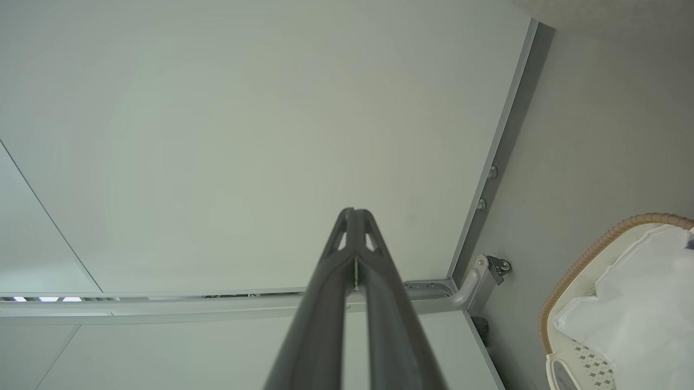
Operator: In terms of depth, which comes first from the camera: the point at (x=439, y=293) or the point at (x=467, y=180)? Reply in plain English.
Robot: Between the point at (x=439, y=293) and the point at (x=467, y=180), the one that comes first in depth is the point at (x=467, y=180).
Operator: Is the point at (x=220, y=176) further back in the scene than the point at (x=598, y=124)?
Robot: yes
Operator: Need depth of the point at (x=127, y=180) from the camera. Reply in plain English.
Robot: Looking through the camera, the point at (x=127, y=180) is about 0.616 meters away.
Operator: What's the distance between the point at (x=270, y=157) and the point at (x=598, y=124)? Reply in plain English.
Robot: Taking depth into account, the point at (x=270, y=157) and the point at (x=598, y=124) are 0.662 meters apart.
